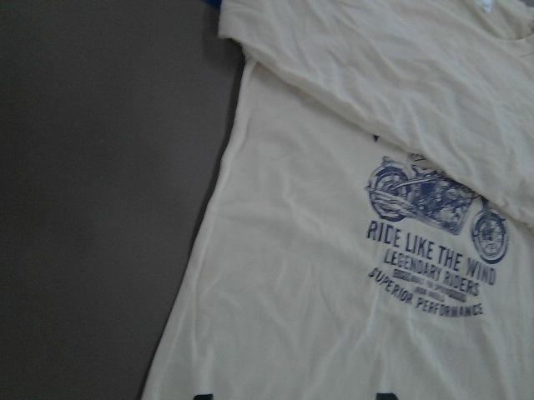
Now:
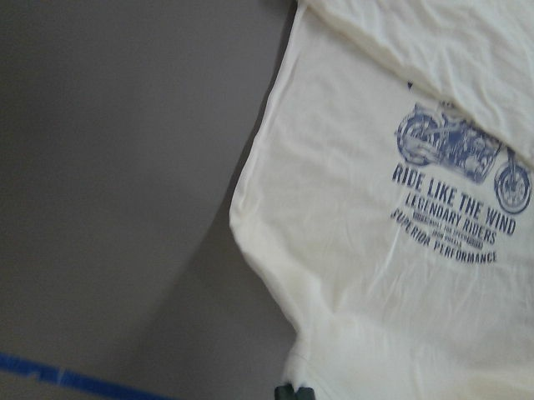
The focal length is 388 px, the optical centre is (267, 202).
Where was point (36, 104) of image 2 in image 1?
out of view
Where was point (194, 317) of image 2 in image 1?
out of view
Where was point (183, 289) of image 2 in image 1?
out of view
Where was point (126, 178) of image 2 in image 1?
out of view
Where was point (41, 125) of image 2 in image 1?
out of view
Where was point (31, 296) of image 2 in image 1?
out of view
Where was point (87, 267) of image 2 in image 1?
out of view
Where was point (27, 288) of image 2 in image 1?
out of view
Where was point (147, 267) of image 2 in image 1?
out of view
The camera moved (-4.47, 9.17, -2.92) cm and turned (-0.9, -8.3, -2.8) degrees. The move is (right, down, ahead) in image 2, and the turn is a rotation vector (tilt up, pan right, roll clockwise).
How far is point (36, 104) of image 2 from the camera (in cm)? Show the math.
Same point in image 1: out of view, so can't triangulate
Depth ≈ 27.6 cm
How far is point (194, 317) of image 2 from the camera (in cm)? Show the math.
Same point in image 1: out of view, so can't triangulate
Depth ≈ 30.0 cm
